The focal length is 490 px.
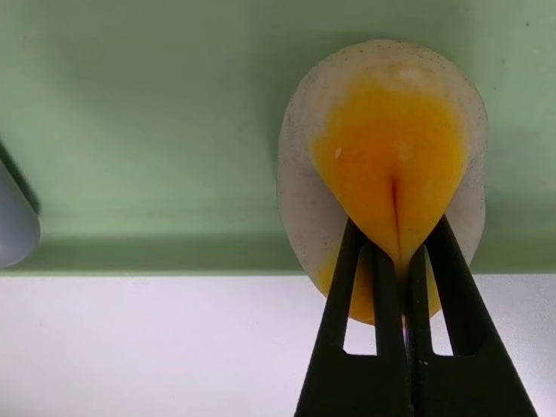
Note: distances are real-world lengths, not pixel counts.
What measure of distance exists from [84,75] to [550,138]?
0.407ft

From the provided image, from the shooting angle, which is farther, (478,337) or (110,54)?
(110,54)

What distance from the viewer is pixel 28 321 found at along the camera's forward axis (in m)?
0.22

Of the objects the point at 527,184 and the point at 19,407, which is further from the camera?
the point at 19,407

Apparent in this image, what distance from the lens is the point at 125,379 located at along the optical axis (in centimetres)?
24.3

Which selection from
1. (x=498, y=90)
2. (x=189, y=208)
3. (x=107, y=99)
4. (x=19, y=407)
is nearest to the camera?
(x=498, y=90)

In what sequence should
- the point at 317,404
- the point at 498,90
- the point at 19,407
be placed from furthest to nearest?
the point at 19,407 → the point at 498,90 → the point at 317,404

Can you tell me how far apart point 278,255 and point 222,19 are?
0.239ft

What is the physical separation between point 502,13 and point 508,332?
4.79 inches

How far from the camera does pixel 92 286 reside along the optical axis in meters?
0.20

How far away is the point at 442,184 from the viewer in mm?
88

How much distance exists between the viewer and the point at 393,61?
0.09 metres

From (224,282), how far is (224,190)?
45 mm

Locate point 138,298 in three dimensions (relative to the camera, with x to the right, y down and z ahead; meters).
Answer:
(-0.053, 0.035, 0.198)

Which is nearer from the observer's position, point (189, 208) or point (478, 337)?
point (478, 337)

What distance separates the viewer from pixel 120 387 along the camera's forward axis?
0.816 feet

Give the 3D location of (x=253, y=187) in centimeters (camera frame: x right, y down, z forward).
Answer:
(-0.7, -0.6, 15.1)

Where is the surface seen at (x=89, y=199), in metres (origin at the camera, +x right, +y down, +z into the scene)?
(-0.059, -0.003, 0.166)

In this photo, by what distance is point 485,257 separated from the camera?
145mm

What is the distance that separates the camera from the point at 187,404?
9.92 inches

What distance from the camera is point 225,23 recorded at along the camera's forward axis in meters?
0.12

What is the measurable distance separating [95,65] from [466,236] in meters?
0.10

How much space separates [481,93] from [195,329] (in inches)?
5.70
